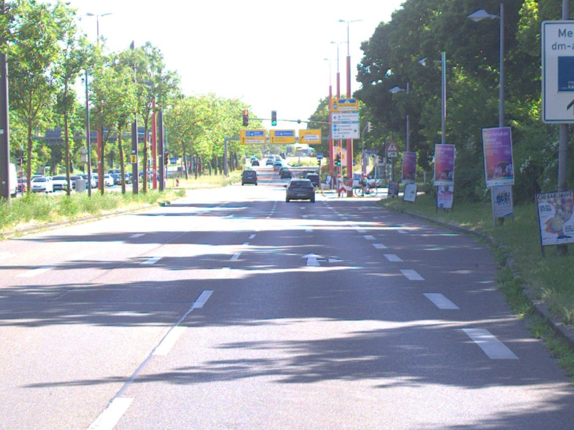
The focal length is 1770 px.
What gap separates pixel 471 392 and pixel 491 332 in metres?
4.93

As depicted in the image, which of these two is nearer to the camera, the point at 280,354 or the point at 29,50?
the point at 280,354

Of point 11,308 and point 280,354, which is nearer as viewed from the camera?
point 280,354

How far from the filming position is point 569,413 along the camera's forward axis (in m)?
11.8

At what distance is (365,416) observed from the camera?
37.3 feet

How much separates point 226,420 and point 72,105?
179 feet

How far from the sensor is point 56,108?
5586 cm

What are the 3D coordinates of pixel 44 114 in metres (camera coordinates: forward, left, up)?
(55.44, 7.60, 3.12)

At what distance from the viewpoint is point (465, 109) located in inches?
2959

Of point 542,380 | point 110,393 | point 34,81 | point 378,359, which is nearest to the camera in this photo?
point 110,393

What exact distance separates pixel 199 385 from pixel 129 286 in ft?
37.6

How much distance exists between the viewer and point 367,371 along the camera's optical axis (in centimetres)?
1394

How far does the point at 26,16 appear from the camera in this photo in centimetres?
4344

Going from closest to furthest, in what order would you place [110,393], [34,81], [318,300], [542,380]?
[110,393] < [542,380] < [318,300] < [34,81]

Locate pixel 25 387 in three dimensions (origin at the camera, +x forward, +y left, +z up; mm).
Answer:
(12738, 1887, -1233)

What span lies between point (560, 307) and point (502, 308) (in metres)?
2.07

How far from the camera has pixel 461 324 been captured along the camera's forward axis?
60.7 feet

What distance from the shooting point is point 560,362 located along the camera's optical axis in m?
14.9

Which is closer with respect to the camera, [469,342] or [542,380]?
[542,380]

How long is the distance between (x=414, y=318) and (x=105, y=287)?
20.4 ft

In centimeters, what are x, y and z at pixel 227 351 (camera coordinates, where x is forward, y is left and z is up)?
(1572, 53, -120)

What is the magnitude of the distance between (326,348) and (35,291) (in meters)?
7.96

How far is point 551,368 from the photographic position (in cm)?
1437
